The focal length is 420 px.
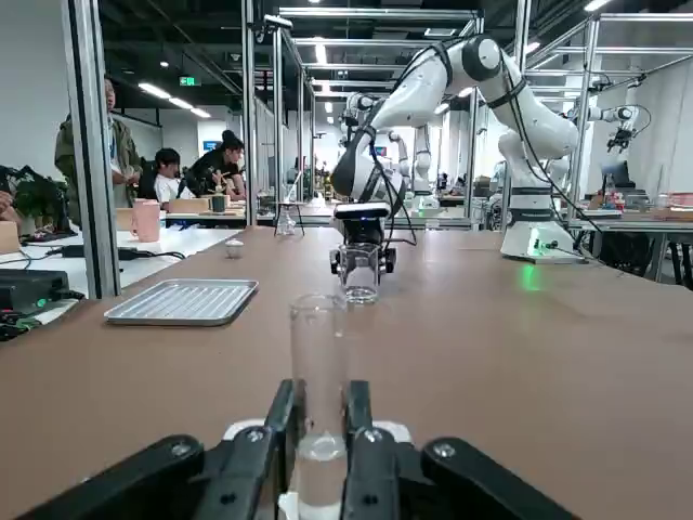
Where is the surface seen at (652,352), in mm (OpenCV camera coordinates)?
(408, 116, 558)

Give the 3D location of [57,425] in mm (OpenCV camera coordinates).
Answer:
(-261, 143, 374)

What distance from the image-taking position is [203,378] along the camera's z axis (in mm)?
467

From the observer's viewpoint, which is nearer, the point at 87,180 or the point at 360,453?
the point at 360,453

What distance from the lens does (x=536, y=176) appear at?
3.906ft

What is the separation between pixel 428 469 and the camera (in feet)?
0.331

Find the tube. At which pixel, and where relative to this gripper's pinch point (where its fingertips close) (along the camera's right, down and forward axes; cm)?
(318, 358), offset (-0.1, -2.1, -2.0)

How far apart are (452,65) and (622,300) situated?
2.124 ft

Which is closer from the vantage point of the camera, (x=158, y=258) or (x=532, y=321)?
(x=532, y=321)

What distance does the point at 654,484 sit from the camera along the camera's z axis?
31.3 centimetres

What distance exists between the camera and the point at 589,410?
0.415 meters

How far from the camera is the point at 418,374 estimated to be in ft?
1.598

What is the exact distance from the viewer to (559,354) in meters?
0.546

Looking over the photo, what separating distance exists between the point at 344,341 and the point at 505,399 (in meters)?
0.356

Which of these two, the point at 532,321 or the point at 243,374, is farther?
the point at 532,321

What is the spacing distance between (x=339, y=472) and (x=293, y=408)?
29mm

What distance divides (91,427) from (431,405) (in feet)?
1.040

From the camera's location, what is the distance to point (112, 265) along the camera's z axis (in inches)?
29.41
